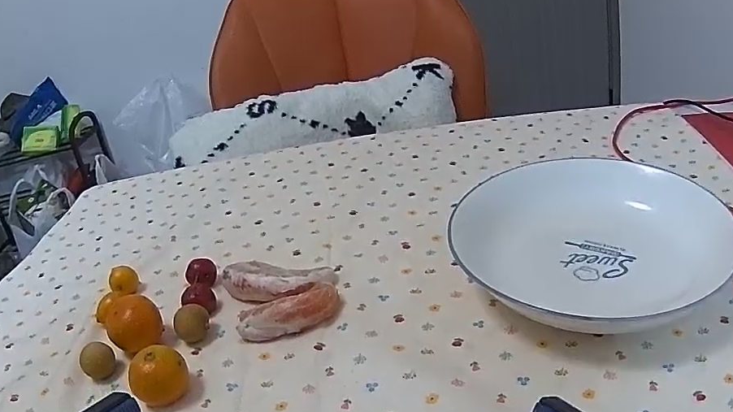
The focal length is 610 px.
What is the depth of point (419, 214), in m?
0.510
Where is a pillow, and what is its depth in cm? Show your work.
Position in the image: (407, 97)
Edge pixels: (175, 132), (450, 88)
Size in pixels = sqrt((450 - 175)**2 + (132 - 88)**2) = 278 px
Physical size ~ 46.4 cm
Depth = focal length * physical size / size in pixels = 610 * 46.4 / 278 = 101.8 cm
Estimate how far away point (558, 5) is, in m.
1.813
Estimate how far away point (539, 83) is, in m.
1.966
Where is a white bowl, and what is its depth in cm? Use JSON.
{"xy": [583, 244], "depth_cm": 42.0}
